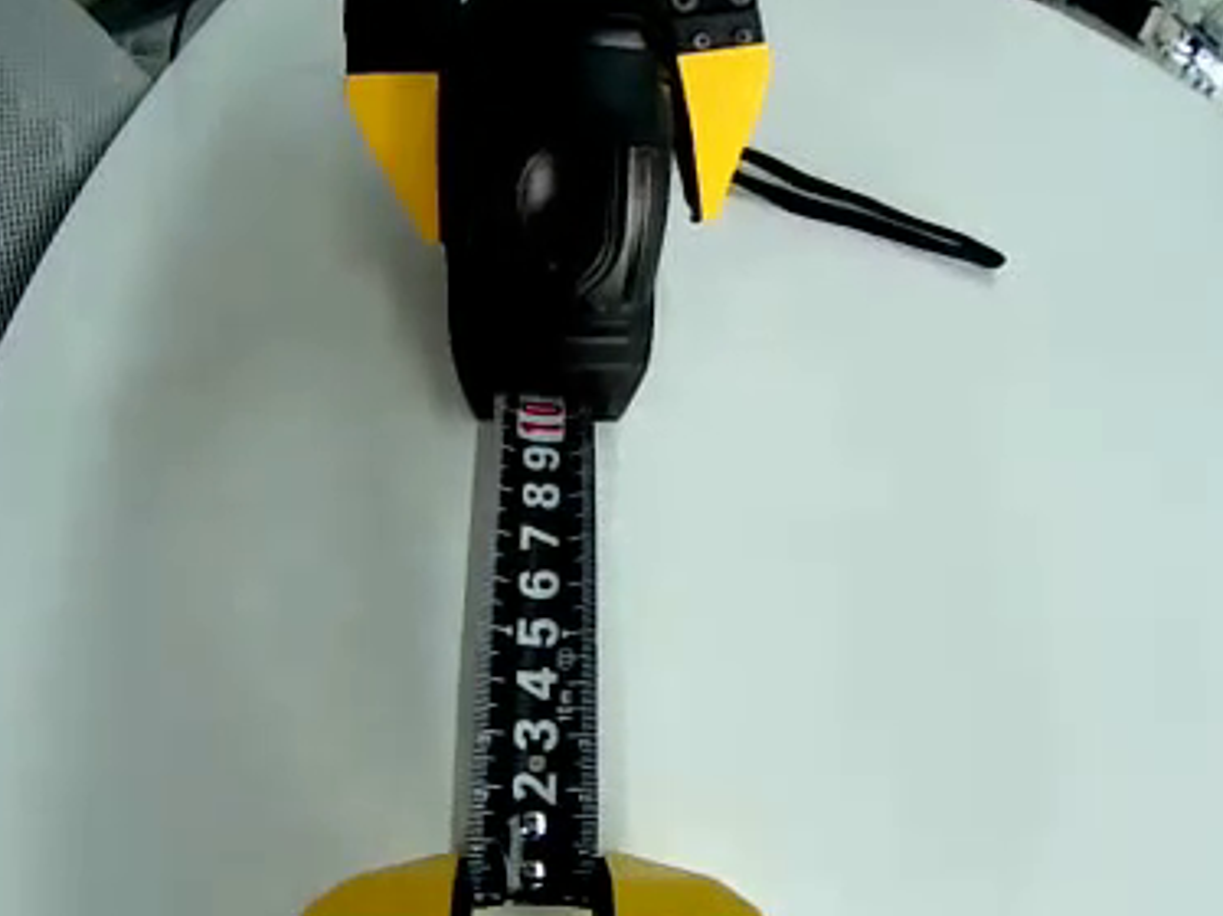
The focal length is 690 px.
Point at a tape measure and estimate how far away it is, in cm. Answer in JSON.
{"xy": [531, 848], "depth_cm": 11.5}
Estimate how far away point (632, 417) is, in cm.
16.2
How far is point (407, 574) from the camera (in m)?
0.146
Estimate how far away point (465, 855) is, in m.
0.115
